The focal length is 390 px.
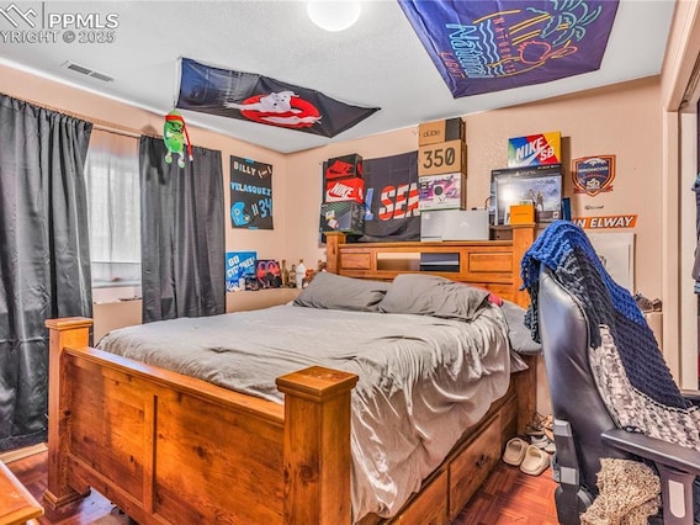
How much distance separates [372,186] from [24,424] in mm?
3031

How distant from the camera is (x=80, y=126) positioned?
2.69m

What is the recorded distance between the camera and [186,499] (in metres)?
1.34

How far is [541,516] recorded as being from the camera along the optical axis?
1763 mm

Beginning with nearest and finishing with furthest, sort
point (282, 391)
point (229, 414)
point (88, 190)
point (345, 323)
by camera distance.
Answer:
point (282, 391), point (229, 414), point (345, 323), point (88, 190)

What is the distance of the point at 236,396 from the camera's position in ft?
4.02

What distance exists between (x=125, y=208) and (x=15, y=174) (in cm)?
68

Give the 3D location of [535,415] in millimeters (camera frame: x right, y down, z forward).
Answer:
(1253, 1037, 2607)

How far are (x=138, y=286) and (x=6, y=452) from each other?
4.09 ft

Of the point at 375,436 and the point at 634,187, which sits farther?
the point at 634,187

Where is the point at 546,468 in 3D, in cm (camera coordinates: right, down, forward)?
(110, 115, 215)

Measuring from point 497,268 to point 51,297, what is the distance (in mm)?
2998

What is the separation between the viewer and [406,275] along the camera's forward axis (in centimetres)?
296

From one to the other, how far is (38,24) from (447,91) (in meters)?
2.39

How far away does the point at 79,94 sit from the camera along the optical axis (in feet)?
8.93

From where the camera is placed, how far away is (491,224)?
2918 mm

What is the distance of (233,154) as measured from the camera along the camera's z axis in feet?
12.2

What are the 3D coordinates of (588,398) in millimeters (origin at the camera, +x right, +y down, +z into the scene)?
(669, 382, 1080)

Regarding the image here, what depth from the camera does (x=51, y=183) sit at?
2.57 meters

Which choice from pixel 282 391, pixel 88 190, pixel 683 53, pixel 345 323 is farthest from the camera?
pixel 88 190

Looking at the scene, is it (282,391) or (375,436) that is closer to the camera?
(282,391)

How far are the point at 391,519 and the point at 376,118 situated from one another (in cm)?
285

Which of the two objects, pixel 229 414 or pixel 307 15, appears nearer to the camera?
pixel 229 414
